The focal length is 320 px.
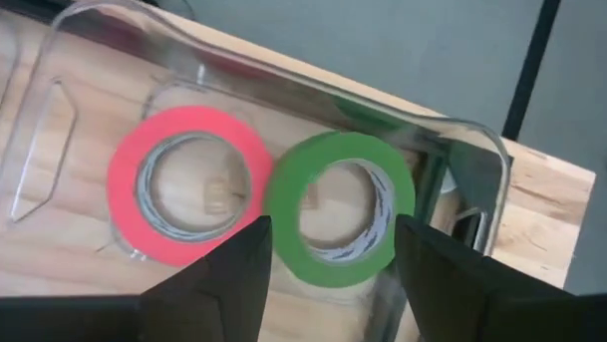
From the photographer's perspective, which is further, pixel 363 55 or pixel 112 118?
pixel 363 55

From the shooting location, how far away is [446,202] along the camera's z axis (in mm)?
281

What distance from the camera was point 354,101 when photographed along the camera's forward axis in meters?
0.261

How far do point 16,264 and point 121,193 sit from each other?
10.6 cm

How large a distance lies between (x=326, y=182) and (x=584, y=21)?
159.6 centimetres

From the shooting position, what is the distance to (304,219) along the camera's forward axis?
276 mm

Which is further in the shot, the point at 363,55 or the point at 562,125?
the point at 562,125

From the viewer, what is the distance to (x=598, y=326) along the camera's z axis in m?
0.040

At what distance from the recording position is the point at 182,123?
23.6cm

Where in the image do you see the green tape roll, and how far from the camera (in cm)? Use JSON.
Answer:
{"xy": [337, 207], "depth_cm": 28.0}

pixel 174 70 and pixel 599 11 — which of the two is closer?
pixel 174 70

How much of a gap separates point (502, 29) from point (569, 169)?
45.81 inches

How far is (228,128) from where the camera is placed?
0.786 ft

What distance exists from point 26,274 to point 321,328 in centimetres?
23.9

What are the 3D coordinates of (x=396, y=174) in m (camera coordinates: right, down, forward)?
(0.073, 0.003, 0.253)

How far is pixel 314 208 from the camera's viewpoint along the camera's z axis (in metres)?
0.277

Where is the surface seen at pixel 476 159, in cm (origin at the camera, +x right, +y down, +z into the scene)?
(15.1, -1.0, 27.8)

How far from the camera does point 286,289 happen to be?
0.276 m

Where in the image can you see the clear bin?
[467, 142]
